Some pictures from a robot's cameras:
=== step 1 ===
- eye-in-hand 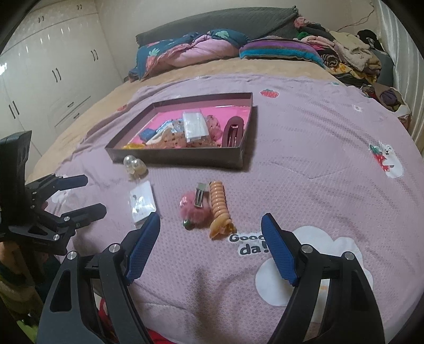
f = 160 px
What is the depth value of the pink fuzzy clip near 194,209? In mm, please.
The pink fuzzy clip near 194,209 appears at a camera distance of 179 mm.
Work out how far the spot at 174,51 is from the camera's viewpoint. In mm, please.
In camera coordinates, the spot at 174,51 has a depth of 1011 mm.
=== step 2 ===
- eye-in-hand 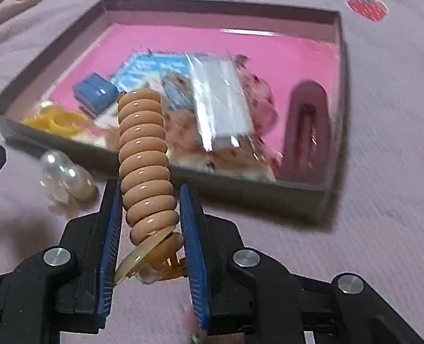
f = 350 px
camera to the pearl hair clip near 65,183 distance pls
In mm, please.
The estimated depth of the pearl hair clip near 65,183 from the camera is 237 mm.
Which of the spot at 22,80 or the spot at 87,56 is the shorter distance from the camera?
Between the spot at 22,80 and the spot at 87,56, the one more in the foreground is the spot at 22,80.
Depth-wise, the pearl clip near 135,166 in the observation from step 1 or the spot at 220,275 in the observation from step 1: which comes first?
Comparing how far the pearl clip near 135,166 in the observation from step 1 and the spot at 220,275 in the observation from step 1 are from the camera, the nearer is the spot at 220,275 in the observation from step 1.
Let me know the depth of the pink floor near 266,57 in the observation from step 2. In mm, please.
The estimated depth of the pink floor near 266,57 in the observation from step 2 from the camera is 341 mm.
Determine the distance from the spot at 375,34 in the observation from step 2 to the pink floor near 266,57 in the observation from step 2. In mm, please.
The distance of the spot at 375,34 in the observation from step 2 from the pink floor near 266,57 in the observation from step 2 is about 140 mm.
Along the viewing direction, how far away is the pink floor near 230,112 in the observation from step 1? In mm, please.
In camera coordinates, the pink floor near 230,112 in the observation from step 1 has a depth of 369 mm.
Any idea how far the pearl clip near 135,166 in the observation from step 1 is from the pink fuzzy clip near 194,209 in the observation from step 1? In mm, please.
The segment joining the pearl clip near 135,166 in the observation from step 1 and the pink fuzzy clip near 194,209 in the observation from step 1 has a length of 147 mm.
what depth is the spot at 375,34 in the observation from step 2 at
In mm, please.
The spot at 375,34 in the observation from step 2 is at a depth of 344 mm.
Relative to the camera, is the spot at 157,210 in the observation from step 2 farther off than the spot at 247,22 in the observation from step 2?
no
